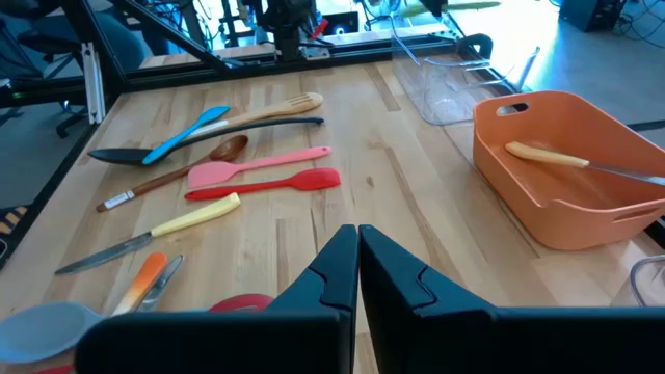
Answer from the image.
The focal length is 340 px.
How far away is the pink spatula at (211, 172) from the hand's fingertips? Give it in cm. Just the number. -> 41.4
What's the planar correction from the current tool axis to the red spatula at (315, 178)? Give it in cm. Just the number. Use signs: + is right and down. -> [-3.2, 9.7]
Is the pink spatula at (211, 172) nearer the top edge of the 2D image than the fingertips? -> yes
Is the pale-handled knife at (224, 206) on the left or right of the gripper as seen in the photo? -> left
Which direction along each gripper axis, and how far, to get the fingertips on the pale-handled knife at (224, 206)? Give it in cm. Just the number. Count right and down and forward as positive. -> [-14.4, 11.8, 29.2]
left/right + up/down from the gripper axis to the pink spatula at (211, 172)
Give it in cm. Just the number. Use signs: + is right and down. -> [-18.1, 9.6]
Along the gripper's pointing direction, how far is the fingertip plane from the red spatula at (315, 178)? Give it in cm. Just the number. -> 33.9
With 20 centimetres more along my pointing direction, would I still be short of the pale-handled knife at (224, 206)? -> yes
